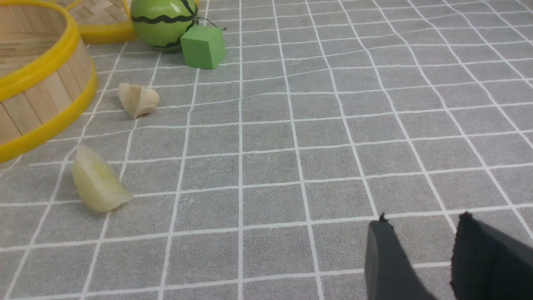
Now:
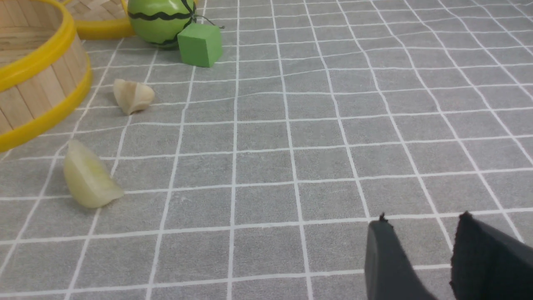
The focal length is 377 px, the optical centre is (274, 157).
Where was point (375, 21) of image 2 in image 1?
[378, 19]
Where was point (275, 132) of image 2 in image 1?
[280, 133]
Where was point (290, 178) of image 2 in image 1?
[297, 178]
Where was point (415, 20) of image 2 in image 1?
[418, 17]
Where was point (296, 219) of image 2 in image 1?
[304, 219]
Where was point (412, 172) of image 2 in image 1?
[419, 170]
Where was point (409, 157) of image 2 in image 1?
[416, 154]
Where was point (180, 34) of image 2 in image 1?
[182, 37]
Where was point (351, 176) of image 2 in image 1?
[358, 174]
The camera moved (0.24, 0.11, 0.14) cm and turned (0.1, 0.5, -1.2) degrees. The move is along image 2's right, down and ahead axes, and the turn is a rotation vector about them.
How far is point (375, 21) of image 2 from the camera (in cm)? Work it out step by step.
Match in image 1: (378, 19)
Lens distortion: small
Without the rotation = (378, 19) rotated by (-0.1, -0.5, 1.2) degrees = (377, 22)
Disparity in x = 377 − 375 = 2 px, too small to triangulate
Depth by eye ≈ 50.7 cm
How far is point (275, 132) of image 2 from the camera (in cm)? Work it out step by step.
Match in image 1: (280, 133)
Lens distortion: small
Without the rotation = (280, 133) rotated by (-0.1, -0.5, 1.2) degrees = (277, 134)
Disparity in x = 277 − 275 = 2 px, too small to triangulate
Depth by eye ≈ 33.8 cm
